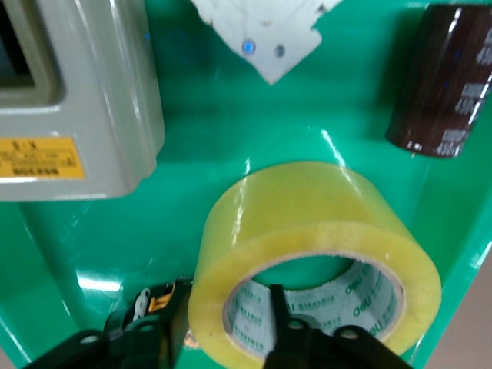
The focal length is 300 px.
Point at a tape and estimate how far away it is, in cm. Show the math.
Location: (307, 211)
Opposite edges: (194, 274), (423, 250)
Size in the image = √((423 - 194)² + (274 - 250)²) = 230 px
Actual size ≈ 9.2 cm
Distance = focal length × actual size / size in the image = 300 × 9.2 / 230 = 12.0 cm
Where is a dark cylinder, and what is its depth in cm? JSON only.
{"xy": [446, 84], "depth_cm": 10.4}
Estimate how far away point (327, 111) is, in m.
0.134
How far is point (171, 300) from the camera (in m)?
0.142
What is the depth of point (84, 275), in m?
0.188
